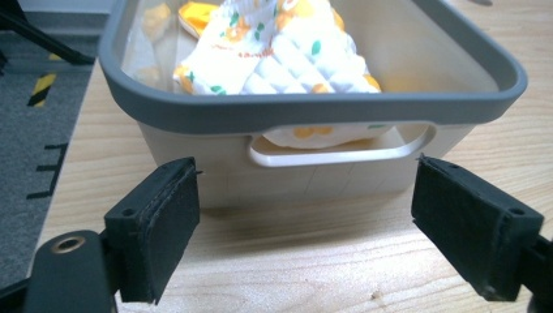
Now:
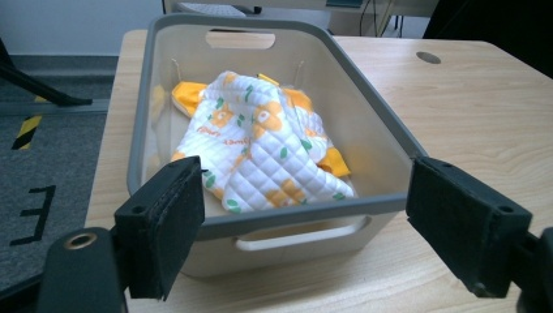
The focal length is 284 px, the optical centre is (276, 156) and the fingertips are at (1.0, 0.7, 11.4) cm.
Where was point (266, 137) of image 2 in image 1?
[293, 26]
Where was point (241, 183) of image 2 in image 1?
[260, 85]
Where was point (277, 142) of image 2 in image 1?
[308, 33]
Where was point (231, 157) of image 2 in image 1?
[247, 70]
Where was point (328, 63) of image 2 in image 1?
out of view
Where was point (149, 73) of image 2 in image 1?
out of view
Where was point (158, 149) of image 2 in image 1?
[158, 65]
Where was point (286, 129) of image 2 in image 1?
[320, 16]
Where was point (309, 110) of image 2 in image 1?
[342, 30]
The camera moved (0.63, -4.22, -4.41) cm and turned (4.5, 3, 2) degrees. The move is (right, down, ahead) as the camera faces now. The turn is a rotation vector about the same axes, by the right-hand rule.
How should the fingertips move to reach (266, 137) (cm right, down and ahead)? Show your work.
Match in image 1: (293, 26)
Lens distortion: small
With the camera's turn undone = (293, 26) rotated by (-4.5, -3, -2) degrees = (274, 52)
Parallax in y = 52 - 137 = -85 px
Pixels from centre = 52 - 156 = -104 px
Depth = (focal length * move down - pixels from centre * move ahead) / parallax = (284 * (-4.22) - (-104) * (-4.41)) / (-85) = (-1198.48 - 458.64) / (-85) = -1657.12 / (-85) = 19.5 cm
Right of the camera = (x - centre x) * depth / focal length = (266 - 276) * 19.5 / 284 = -0.7 cm
Down from the camera = (y - centre y) * depth / focal length = (137 - 156) * 19.5 / 284 = -1.3 cm
Offset = (right, down, depth) - fingertips = (-0.7, -1.3, 19.5) - (1.0, 0.7, 11.4) = (-1.7, -2.0, 8.1) cm
Between the fingers? no
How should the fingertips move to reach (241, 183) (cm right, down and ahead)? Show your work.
Match in image 1: (260, 85)
Lens distortion: small
With the camera's turn undone = (260, 85) rotated by (-4.5, -3, -2) degrees = (243, 109)
Parallax in y = 109 - 183 = -74 px
Pixels from centre = 109 - 156 = -47 px
Depth = (focal length * move down - pixels from centre * move ahead) / parallax = (284 * (-4.22) - (-47) * (-4.41)) / (-74) = (-1198.48 - 207.27) / (-74) = -1405.75 / (-74) = 19.0 cm
Right of the camera = (x - centre x) * depth / focal length = (241 - 276) * 19.0 / 284 = -2.3 cm
Down from the camera = (y - centre y) * depth / focal length = (183 - 156) * 19.0 / 284 = 1.8 cm
Offset = (right, down, depth) - fingertips = (-2.3, 1.8, 19.0) - (1.0, 0.7, 11.4) = (-3.3, 1.1, 7.6) cm
Between the fingers? no
